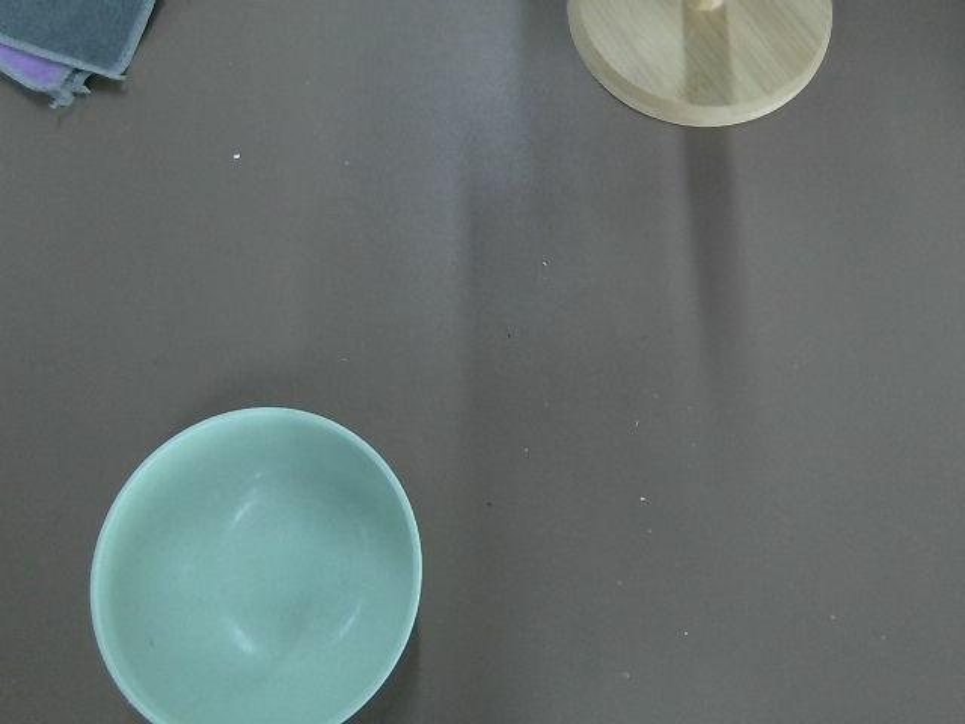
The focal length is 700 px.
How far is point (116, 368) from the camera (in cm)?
36.2
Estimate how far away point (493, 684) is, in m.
0.324
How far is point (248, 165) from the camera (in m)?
0.389
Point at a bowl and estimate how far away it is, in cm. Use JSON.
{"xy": [257, 572], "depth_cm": 33.2}
